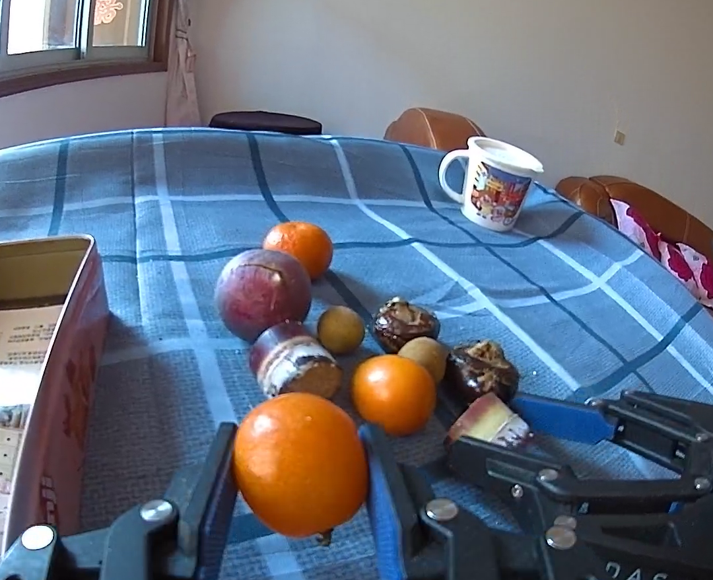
**Estimate the true distance between pixel (351, 369) and pixel (199, 104). Measure in cm.**
260.1

**With pixel (0, 326) as zero, what's the depth of pixel (193, 178)? Measure in cm.**
20.7

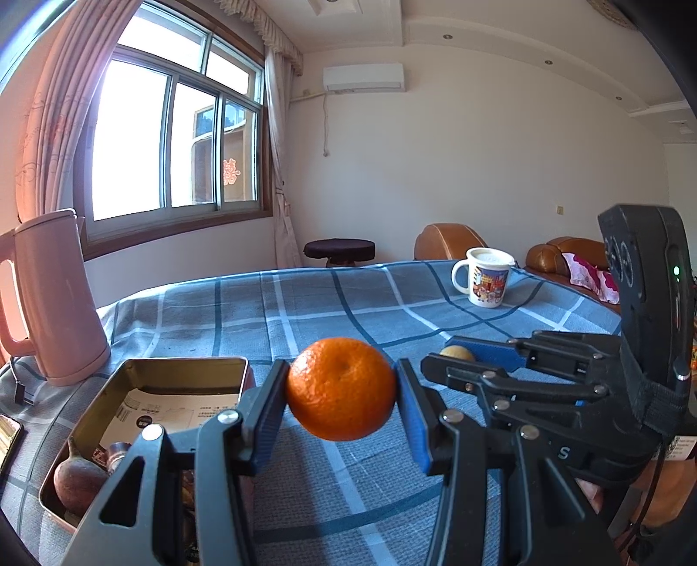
**Estimate the true distance between pixel (214, 336) and pixel (431, 111). Measure in cm.**
268.6

**With pixel (214, 336) as zero, what's the depth of pixel (496, 213)? Measure in cm.**
184.3

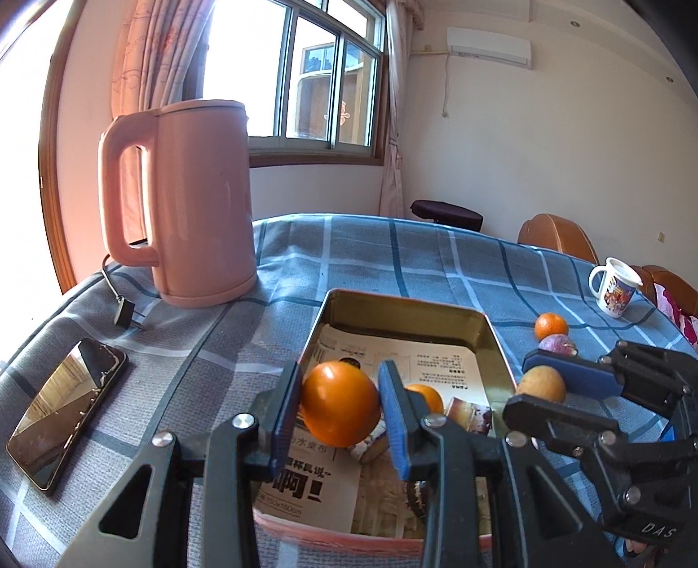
**Estimate the true distance between pixel (282, 241) and pixel (366, 396). Measure in cm.**
34.0

**With pixel (366, 396) as zero, what's the depth of pixel (282, 241)? Measure in cm.**
30.3

